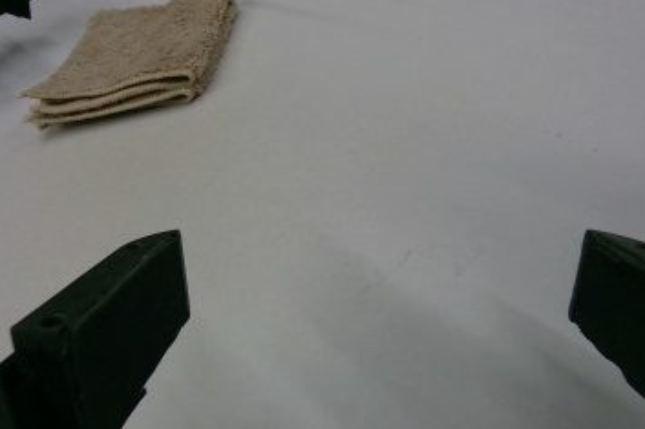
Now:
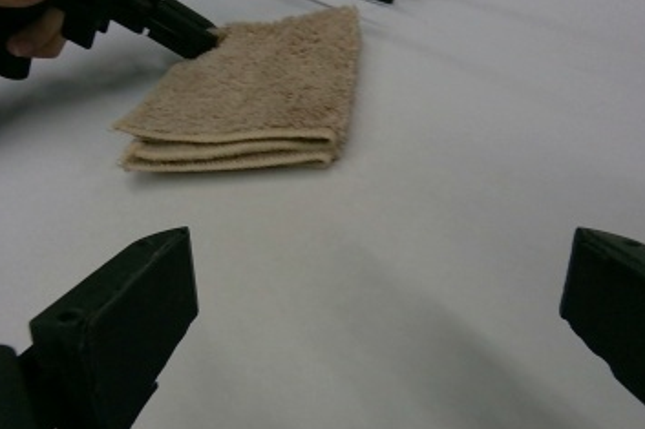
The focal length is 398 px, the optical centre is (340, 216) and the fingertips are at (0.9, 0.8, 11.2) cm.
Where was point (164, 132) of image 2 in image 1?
[64, 93]
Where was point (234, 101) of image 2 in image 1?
[122, 63]
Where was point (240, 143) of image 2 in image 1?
[121, 90]
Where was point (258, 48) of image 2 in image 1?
[150, 24]
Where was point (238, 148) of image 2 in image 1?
[120, 94]
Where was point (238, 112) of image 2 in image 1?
[123, 69]
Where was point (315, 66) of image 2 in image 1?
[190, 29]
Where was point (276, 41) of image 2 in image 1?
[165, 16]
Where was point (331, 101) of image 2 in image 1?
[193, 49]
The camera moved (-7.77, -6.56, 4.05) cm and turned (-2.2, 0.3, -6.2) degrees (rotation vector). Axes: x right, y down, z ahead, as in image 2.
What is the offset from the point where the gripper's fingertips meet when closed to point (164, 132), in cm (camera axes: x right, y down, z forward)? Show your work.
Same point in image 1: (64, 93)
Lens distortion: small
Without the rotation = (64, 93) rotated by (2.2, -0.3, 6.2) degrees = (73, 46)
Shift in x = 73 - 164 = -91 px
Pixels from centre = 73 - 340 = -267 px
Depth = (focal length × move right - pixels from centre × move ahead) / shift = (398 × (-7.77) - (-267) × 4.05) / (-91) = (-3092.46 - (-1081.35)) / (-91) = -2011.11 / (-91) = 22.1 cm
Right of the camera = (x - centre x) × depth / focal length = (164 - 340) × 22.1 / 398 = -9.8 cm
Down from the camera = (y - centre y) × depth / focal length = (132 - 216) × 22.1 / 398 = -4.7 cm
Offset = (right, down, depth) - fingertips = (-9.8, -4.7, 22.1) - (0.9, 0.8, 11.2) = (-10.7, -5.5, 10.9) cm
Between the fingers? no
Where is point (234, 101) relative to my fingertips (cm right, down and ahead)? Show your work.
Same point in image 1: (122, 63)
Lens distortion: small
Without the rotation = (122, 63) rotated by (2.2, -0.3, 6.2) degrees = (135, 21)
Shift in x = 135 - 234 = -99 px
Pixels from centre = 135 - 340 = -205 px
Depth = (focal length × move right - pixels from centre × move ahead) / shift = (398 × (-7.77) - (-205) × 4.05) / (-99) = (-3092.46 - (-830.25)) / (-99) = -2262.21 / (-99) = 22.9 cm
Right of the camera = (x - centre x) × depth / focal length = (234 - 340) × 22.9 / 398 = -6.1 cm
Down from the camera = (y - centre y) × depth / focal length = (101 - 216) × 22.9 / 398 = -6.6 cm
Offset = (right, down, depth) - fingertips = (-6.1, -6.6, 22.9) - (0.9, 0.8, 11.2) = (-7.0, -7.4, 11.7) cm
Between the fingers? no
